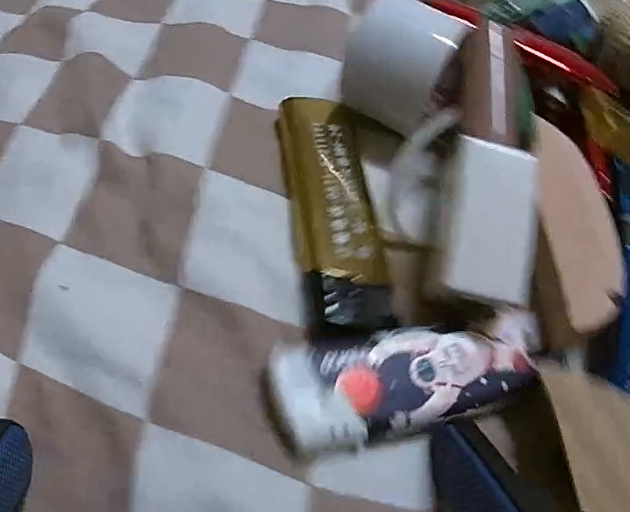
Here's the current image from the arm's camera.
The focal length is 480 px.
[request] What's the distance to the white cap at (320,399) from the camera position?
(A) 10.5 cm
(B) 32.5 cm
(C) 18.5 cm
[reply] (A) 10.5 cm
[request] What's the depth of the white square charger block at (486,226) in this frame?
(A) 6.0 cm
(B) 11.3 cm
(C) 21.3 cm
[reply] (B) 11.3 cm
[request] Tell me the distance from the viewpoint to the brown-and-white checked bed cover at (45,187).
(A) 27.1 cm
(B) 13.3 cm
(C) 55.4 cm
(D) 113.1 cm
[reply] (B) 13.3 cm
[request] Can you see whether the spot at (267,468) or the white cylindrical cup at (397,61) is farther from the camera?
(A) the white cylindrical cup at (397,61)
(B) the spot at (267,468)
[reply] (A) the white cylindrical cup at (397,61)
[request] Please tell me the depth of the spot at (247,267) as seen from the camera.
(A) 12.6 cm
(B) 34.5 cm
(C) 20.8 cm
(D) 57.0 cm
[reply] (A) 12.6 cm
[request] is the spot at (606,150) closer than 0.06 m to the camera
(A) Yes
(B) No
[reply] (B) No
